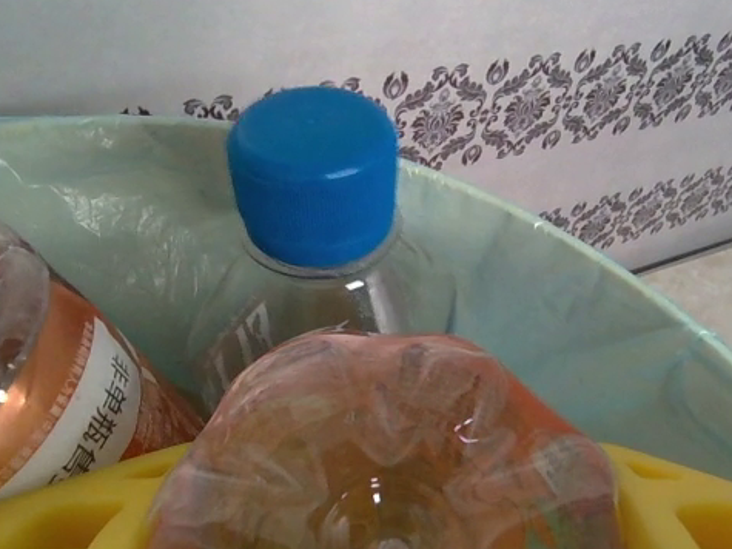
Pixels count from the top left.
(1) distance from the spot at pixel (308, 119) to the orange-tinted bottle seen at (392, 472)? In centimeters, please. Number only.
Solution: 6.0
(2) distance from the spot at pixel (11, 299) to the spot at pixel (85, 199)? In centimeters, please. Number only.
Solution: 7.2
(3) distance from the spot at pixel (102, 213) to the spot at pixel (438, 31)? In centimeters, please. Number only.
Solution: 18.4
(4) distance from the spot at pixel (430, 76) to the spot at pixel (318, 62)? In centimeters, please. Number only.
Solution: 6.2
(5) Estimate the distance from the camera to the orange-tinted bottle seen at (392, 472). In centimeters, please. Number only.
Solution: 7.7
